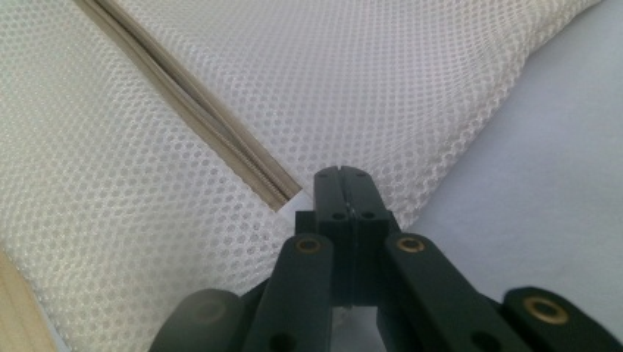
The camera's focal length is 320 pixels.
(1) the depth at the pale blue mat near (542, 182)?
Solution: 12.5 centimeters
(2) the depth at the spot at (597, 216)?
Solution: 11.6 centimeters
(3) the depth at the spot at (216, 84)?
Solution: 12.9 centimeters
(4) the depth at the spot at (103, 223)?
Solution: 9.1 centimeters
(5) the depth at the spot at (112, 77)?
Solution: 13.0 centimeters
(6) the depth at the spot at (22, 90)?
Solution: 13.6 centimeters
